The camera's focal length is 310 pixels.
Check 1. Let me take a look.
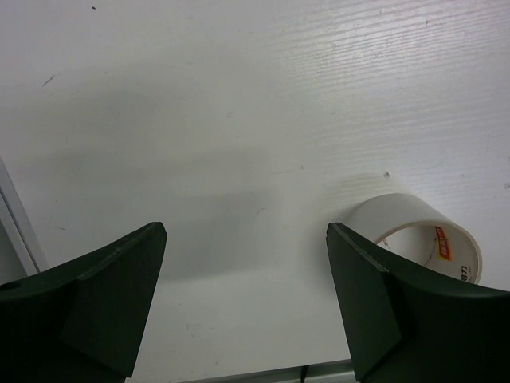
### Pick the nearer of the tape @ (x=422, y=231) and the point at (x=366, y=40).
The point at (x=366, y=40), I think.

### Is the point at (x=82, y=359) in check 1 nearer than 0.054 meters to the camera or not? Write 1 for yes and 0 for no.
0

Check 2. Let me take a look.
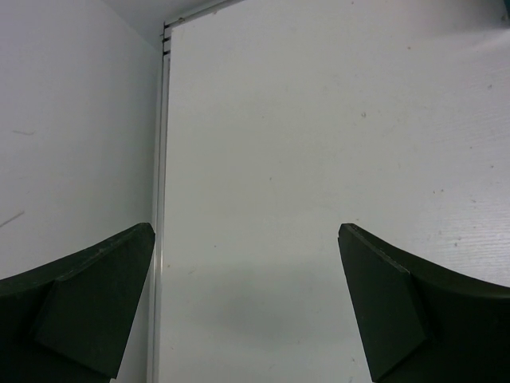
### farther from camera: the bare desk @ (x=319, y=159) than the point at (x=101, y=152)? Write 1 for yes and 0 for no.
0

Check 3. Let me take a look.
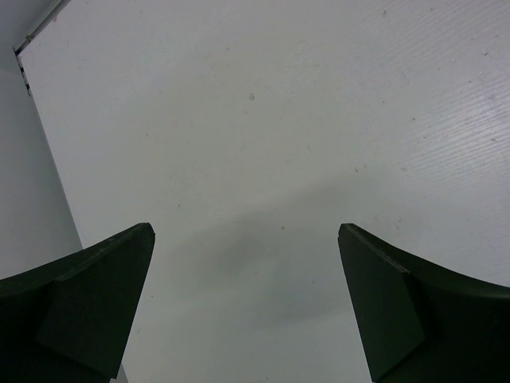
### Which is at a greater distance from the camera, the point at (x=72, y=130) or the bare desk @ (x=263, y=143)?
Looks like the point at (x=72, y=130).

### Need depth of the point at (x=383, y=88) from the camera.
Around 0.253 meters.

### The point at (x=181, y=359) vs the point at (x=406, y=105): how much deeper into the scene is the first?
0.110 meters, approximately.

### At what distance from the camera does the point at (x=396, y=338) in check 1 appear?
The camera is 0.076 meters from the point at (x=396, y=338) in check 1.

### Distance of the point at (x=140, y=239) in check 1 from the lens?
That's 0.122 meters.

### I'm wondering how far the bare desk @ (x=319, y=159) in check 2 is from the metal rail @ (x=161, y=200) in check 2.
approx 0.257 meters

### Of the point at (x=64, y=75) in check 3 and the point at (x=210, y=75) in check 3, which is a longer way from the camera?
Looks like the point at (x=64, y=75) in check 3.

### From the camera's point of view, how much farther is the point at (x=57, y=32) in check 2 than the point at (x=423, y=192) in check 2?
Looks like 0.127 meters.

